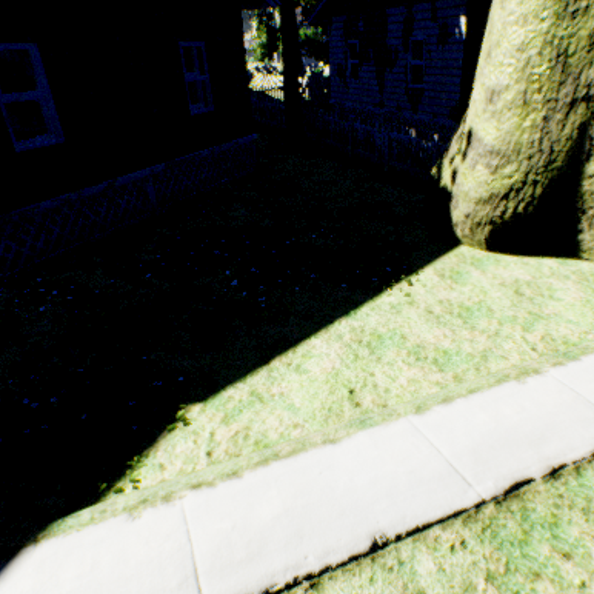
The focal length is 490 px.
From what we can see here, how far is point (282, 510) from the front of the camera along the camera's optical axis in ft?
12.7

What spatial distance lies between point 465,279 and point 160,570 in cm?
609

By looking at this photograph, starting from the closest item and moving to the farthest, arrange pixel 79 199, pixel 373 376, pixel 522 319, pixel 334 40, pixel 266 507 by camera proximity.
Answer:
pixel 266 507, pixel 373 376, pixel 522 319, pixel 79 199, pixel 334 40

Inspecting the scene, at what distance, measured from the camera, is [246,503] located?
397cm

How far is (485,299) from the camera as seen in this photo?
280 inches

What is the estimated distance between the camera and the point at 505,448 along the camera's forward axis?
4246 millimetres

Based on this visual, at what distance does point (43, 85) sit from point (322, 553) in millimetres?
9219

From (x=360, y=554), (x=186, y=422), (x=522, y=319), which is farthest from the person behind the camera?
(x=522, y=319)

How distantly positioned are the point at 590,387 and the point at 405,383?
6.39 feet

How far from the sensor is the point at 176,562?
355 cm

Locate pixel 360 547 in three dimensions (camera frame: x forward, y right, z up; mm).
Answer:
(3500, 482, -1868)

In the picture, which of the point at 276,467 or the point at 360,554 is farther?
the point at 276,467

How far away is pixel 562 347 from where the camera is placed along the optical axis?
5817mm

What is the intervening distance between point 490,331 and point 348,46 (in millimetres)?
19440

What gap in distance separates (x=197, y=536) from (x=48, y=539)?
45.6 inches

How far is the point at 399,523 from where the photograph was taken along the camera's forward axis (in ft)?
12.0

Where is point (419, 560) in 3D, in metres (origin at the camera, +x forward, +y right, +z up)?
(3.34, 0.88, -1.90)

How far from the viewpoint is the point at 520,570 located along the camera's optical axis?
319cm

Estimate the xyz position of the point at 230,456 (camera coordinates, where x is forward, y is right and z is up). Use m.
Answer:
(4.63, -0.62, -1.53)

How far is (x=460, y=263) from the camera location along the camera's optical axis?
329 inches

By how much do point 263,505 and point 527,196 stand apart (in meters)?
6.74

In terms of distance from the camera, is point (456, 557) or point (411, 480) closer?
point (456, 557)

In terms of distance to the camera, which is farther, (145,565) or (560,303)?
(560,303)
